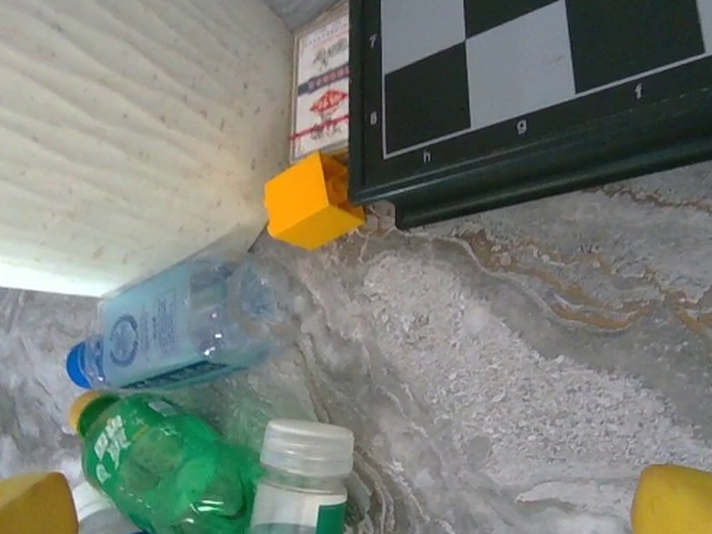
Getting the TCP in line with the chessboard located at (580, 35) takes 3.2 inches right and 2.6 inches up.
The off-center distance of the pale blue bottle located at (180, 319) from the gripper centerline is 3.3 inches left.
The TCP reaches the box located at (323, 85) after a tool-frame translation of 0.6 inches left, 1.5 inches up and 10.0 inches forward.
Distance from the claw tips to the green bottle located at (166, 472) is estimated at 8.1 inches.
The along-axis distance from the fingertips to the chessboard works out to 5.9 inches.
The remaining forward travel before the fingers are even with the pale blue bottle located at (180, 319) is 6.9 inches.
Of the white-capped bottle located at (297, 493) and the yellow cube, the one the claw is nearest to is the white-capped bottle.
